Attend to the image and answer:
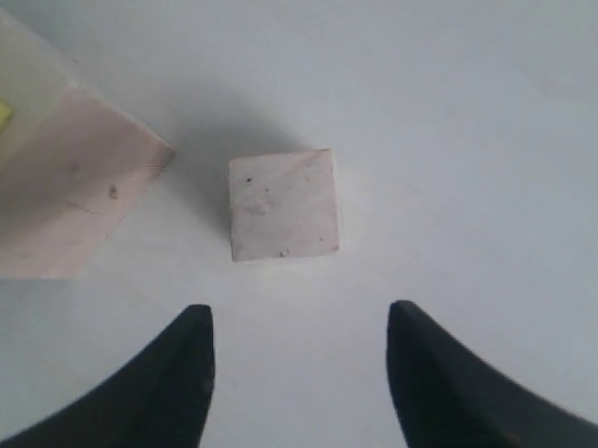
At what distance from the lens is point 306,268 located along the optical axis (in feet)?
0.68

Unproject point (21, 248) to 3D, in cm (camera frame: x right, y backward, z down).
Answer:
(-10.6, -18.1, 0.9)

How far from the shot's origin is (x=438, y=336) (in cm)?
9.8

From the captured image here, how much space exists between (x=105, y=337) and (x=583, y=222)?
211mm

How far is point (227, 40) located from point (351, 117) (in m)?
0.07

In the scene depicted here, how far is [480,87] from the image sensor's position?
0.676 feet

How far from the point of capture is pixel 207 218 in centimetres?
21.8

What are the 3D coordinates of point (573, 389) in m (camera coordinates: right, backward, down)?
(0.105, -0.185, 0.063)

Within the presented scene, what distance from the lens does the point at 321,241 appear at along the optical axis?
0.17m

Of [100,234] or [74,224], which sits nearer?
[74,224]

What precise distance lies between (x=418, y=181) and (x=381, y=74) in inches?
2.05

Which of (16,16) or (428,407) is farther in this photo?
(16,16)

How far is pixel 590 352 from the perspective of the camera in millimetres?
186

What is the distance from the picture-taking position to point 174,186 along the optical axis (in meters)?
0.22

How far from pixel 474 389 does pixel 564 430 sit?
15 mm

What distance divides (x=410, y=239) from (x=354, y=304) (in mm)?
37

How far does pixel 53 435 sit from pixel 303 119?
173 mm

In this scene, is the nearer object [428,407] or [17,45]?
[428,407]

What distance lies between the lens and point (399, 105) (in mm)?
211

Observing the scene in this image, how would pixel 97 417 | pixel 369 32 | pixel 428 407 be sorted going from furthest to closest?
1. pixel 369 32
2. pixel 428 407
3. pixel 97 417

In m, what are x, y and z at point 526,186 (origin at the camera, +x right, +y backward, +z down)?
(0.095, -0.198, -0.016)

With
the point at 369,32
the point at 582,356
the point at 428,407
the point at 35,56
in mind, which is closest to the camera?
the point at 428,407

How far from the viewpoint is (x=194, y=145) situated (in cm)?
22.3
